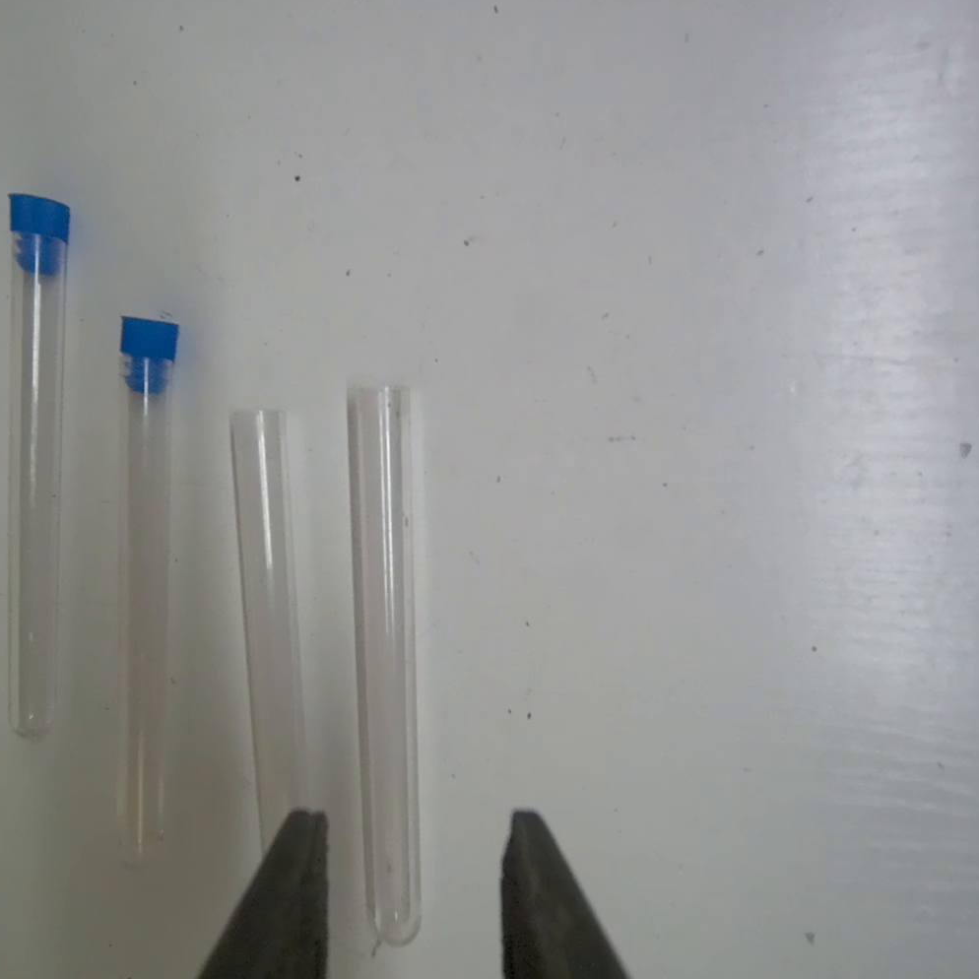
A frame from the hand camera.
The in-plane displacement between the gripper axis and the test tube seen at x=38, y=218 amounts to 115 millimetres left and 62 millimetres up.
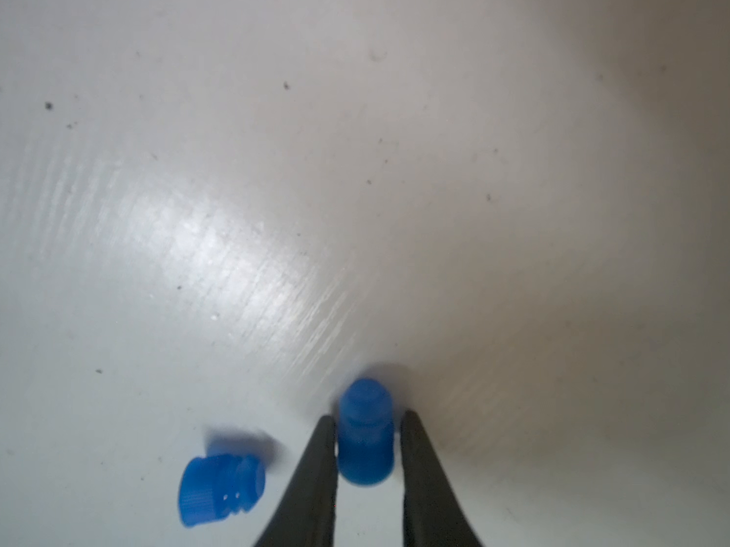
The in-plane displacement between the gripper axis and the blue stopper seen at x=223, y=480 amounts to 40 millimetres left and 9 millimetres down.
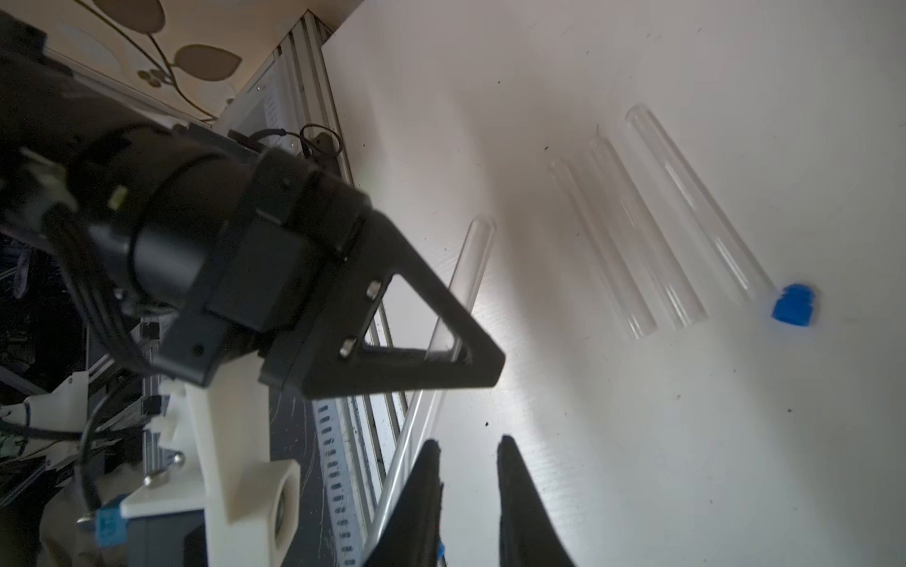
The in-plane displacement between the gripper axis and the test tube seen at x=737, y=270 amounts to 176 millimetres right and 1 millimetre up.
